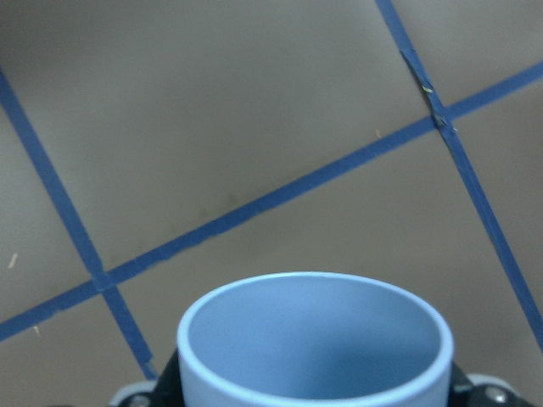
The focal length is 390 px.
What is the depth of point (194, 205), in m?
0.243
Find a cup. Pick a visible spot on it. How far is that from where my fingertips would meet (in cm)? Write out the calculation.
Where the fingertips would meet: at (302, 346), depth ≈ 16.0 cm
Cup: at (300, 338), depth ≈ 15.0 cm
Ahead = object depth - fingertip depth = 15.0 - 16.0 = -1.0 cm
Right of the fingertips ≈ -0.2 cm
Down from the fingertips ≈ -0.7 cm
Straight-line distance = √(ahead² + right² + down²) = √((-1.0)² + (-0.2)² + (-0.7)²) = 1.2 cm
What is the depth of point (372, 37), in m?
0.255
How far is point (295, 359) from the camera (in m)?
0.150
